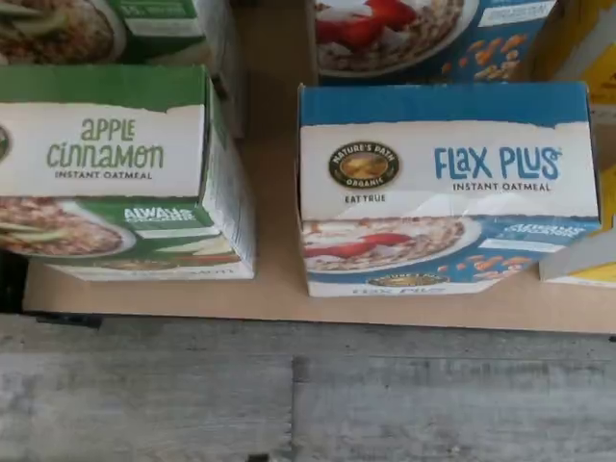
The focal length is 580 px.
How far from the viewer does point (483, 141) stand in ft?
0.792

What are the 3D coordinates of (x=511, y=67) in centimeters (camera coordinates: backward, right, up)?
(-36.3, 12.1, 10.8)

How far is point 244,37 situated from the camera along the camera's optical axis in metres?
0.473

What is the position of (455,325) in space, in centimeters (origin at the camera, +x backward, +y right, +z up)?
(-43.4, 10.4, -6.3)

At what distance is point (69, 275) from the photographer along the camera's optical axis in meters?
0.439

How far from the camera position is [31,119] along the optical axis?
0.248m

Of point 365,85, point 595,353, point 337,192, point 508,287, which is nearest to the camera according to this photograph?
point 337,192

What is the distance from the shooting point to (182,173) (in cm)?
24.2

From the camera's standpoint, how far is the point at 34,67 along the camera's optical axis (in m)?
0.254

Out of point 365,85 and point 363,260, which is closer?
point 363,260

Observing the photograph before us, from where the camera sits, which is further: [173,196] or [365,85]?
[365,85]

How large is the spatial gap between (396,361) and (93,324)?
26.3 centimetres

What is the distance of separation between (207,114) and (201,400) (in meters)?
0.317

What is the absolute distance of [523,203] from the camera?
235mm

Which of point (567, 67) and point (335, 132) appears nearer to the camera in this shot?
point (335, 132)

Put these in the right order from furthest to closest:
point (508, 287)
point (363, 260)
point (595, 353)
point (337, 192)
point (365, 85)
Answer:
point (595, 353) → point (508, 287) → point (365, 85) → point (363, 260) → point (337, 192)

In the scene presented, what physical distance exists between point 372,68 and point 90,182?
179 mm

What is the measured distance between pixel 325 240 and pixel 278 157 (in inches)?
8.28

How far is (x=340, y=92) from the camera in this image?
249 mm

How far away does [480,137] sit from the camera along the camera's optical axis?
242 mm

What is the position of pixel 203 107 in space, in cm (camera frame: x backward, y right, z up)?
(-24.9, -4.8, 5.7)

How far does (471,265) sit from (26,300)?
325 millimetres

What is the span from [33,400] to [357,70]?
0.392 metres
